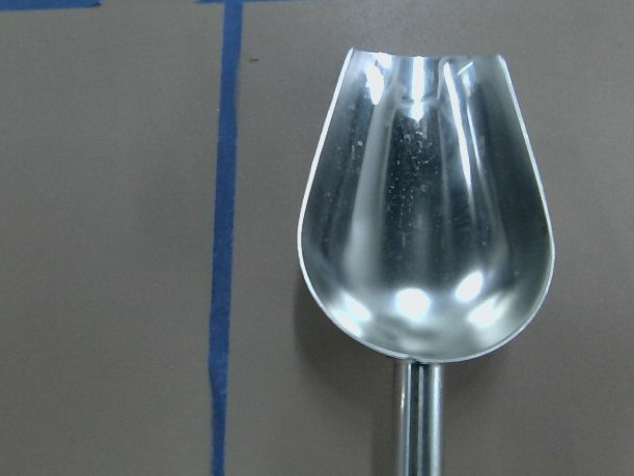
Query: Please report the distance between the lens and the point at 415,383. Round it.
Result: 21 centimetres
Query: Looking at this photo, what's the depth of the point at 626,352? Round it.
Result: 22 centimetres
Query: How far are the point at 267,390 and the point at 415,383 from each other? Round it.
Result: 7 centimetres
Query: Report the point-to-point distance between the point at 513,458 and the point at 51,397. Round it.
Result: 22 centimetres
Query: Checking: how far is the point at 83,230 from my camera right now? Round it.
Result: 24 centimetres
